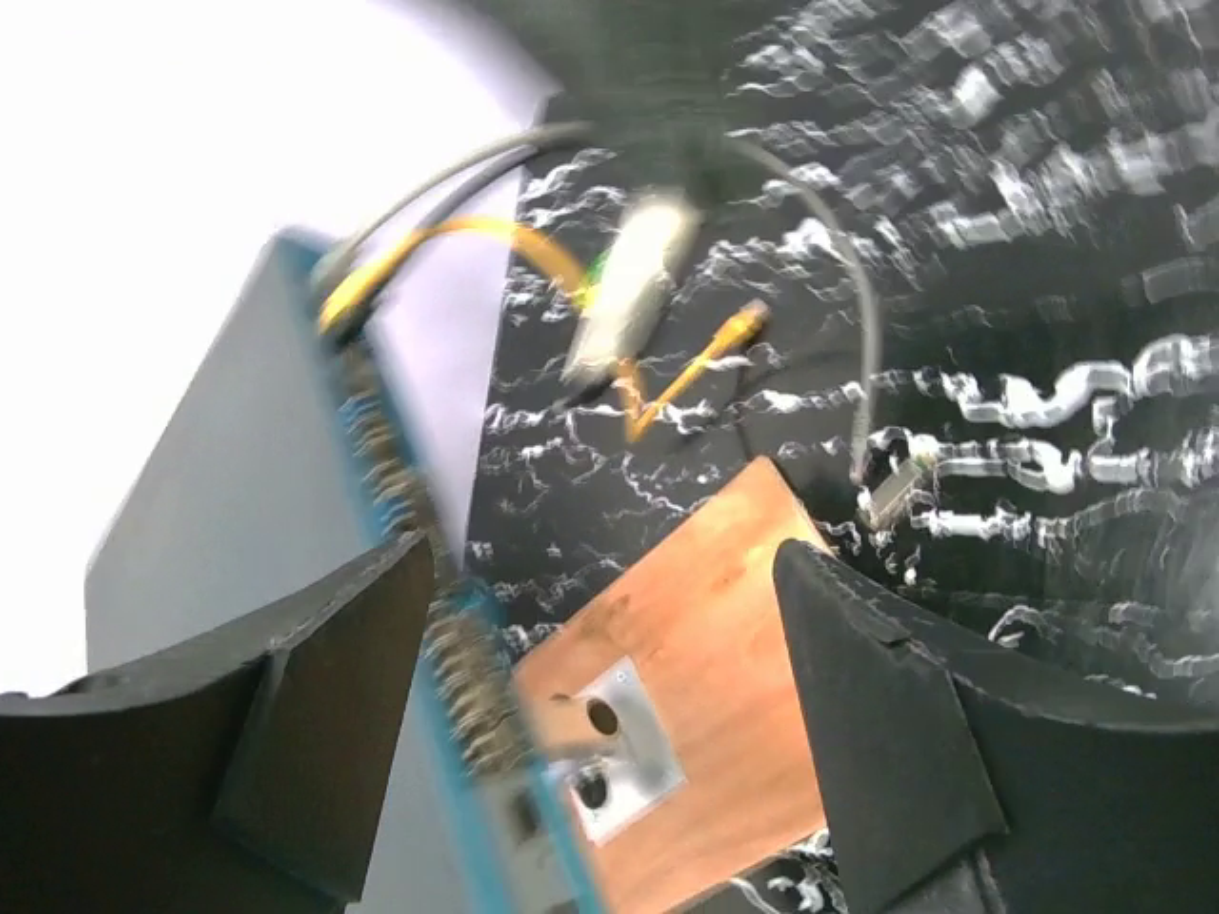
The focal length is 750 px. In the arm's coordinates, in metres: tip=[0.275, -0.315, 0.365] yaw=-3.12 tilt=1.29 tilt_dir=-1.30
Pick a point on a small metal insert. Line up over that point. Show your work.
Small metal insert: at (629, 734)
Going straight down, the gripper lands at: (1027, 663)
Gap right in the image ≈ -0.272 m
Gap up in the image ≈ -0.039 m
Image right, in the arm's axes = (cos(yaw), sin(yaw)) = (cos(-3.12), sin(-3.12)) = (-1.000, -0.022)
Image up, in the arm's axes = (-sin(yaw), cos(yaw)) = (0.022, -1.000)
Move = gap right * image right + gap up * image up = -0.272 * (-1.000, -0.022) + (-0.039) * (0.022, -1.000) = (0.271, 0.045) m
Target = tip + move = (0.275, -0.315) + (0.271, 0.045) = (0.546, -0.270) m
Length of the move = sqrt(0.271^2 + 0.045^2) = 0.275 m
Lined up before the move (within 0.02 m)? 0.275 >= 0.02, so no
